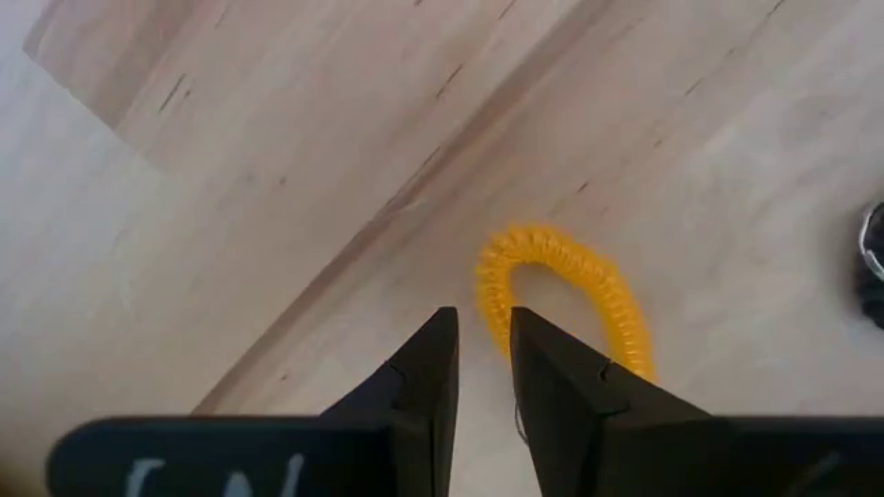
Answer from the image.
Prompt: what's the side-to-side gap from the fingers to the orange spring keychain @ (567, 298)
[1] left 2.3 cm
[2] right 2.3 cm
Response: [2]

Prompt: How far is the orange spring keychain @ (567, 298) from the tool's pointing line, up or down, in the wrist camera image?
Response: Up 0.2 cm

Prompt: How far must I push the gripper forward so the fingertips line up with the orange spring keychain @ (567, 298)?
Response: 1.4 cm

